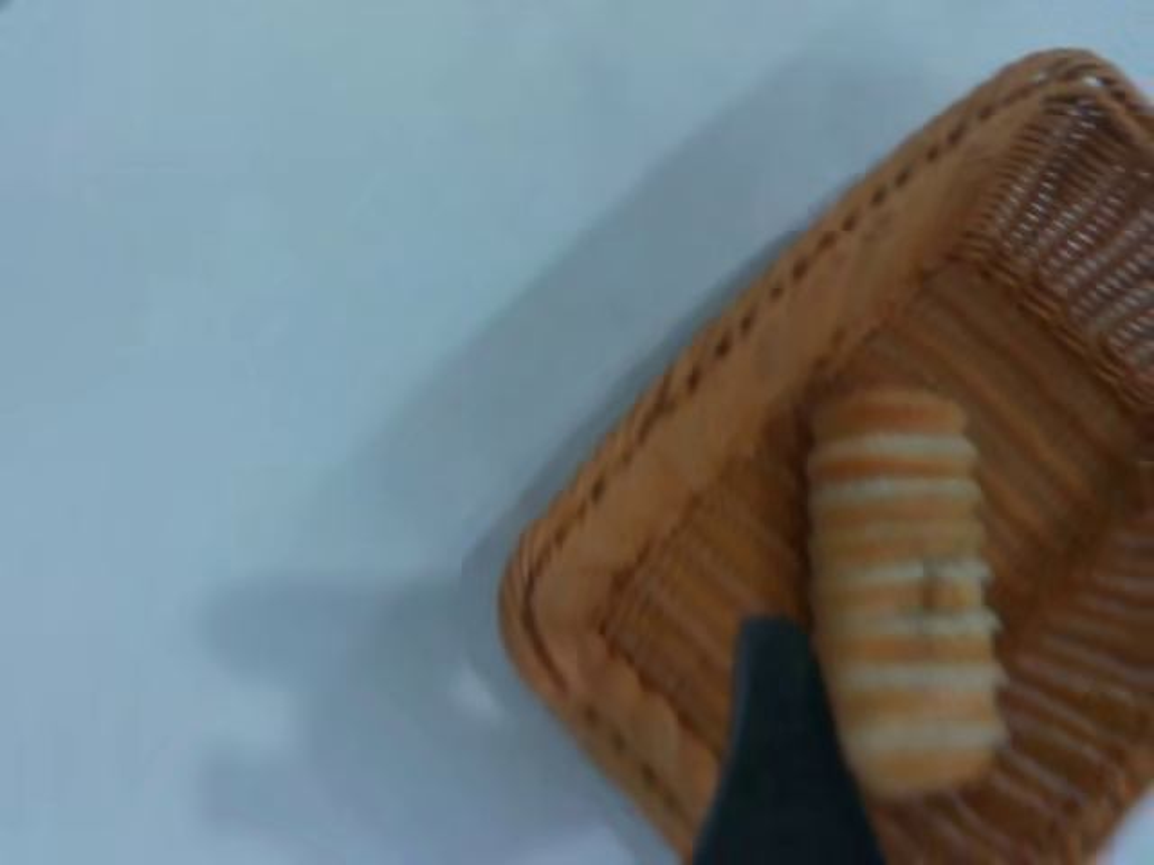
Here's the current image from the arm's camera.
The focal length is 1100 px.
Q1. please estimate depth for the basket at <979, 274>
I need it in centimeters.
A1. It's roughly 45.6 centimeters from the lens.

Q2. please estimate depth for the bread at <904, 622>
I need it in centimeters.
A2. It's roughly 38.0 centimeters from the lens.

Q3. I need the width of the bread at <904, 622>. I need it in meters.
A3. Roughly 0.060 meters.

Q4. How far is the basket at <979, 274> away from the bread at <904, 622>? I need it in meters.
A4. Around 0.160 meters.

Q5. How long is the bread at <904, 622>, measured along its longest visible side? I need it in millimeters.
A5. 140 millimeters end to end.

